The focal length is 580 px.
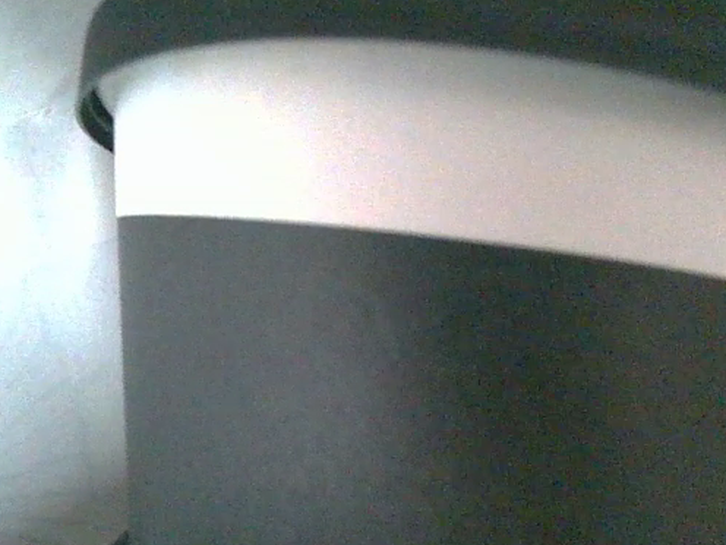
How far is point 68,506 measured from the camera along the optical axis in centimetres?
12.5

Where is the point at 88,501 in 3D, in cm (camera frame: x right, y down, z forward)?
(-6.3, 5.2, 12.8)

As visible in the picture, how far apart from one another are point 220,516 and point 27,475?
3.44 inches

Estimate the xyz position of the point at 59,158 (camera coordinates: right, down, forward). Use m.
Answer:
(-0.065, -0.024, 0.120)

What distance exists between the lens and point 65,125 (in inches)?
4.73

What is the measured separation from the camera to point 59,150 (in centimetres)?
12.0

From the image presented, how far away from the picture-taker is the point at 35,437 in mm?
120

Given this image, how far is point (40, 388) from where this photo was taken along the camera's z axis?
0.393ft

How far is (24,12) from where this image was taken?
0.374 ft

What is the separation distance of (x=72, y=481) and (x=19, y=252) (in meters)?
0.05

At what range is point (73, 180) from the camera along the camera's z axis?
0.12m

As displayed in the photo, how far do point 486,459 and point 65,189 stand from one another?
0.354ft

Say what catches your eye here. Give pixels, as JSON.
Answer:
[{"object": "takeout coffee cup", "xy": [444, 412]}]

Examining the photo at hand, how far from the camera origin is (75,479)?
12.6cm
